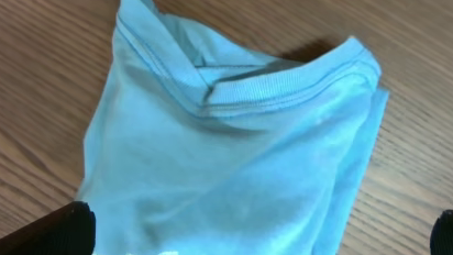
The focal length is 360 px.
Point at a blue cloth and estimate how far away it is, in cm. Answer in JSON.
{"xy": [232, 133], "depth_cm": 22.0}
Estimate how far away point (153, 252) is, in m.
0.20
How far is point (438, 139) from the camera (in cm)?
26.3
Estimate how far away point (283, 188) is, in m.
0.22
